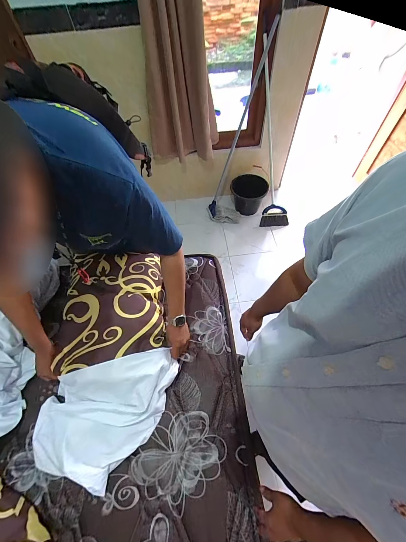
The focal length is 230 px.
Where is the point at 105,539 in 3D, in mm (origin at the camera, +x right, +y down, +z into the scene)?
(-262, 720, 631)

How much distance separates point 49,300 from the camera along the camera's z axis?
97.8cm

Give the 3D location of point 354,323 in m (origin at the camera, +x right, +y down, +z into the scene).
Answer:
(0.167, 0.058, 0.260)

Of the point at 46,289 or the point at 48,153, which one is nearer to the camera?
the point at 48,153

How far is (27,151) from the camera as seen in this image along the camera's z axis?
1.242 feet

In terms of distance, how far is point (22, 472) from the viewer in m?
0.71

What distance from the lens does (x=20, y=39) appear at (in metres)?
1.08

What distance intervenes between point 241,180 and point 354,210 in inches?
61.74

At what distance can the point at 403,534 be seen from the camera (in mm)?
187

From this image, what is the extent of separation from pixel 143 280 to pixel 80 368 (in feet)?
1.13

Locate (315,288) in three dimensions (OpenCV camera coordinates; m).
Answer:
(0.151, 0.023, 0.314)

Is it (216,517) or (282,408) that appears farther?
(216,517)

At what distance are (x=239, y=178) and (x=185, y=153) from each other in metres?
0.43

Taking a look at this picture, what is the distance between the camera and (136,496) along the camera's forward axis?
67.6 centimetres

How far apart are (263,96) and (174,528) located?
6.168ft

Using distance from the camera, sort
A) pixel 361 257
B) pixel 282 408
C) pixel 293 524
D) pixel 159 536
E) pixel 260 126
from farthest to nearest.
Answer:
pixel 260 126
pixel 159 536
pixel 293 524
pixel 282 408
pixel 361 257

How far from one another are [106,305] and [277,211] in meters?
1.41

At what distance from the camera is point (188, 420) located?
0.77 m

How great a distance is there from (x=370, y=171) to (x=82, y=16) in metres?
1.86

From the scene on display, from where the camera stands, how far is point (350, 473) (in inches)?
9.01

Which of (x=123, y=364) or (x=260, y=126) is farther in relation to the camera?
(x=260, y=126)

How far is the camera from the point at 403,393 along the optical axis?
0.21 meters

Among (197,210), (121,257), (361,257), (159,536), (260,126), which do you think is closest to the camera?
(361,257)
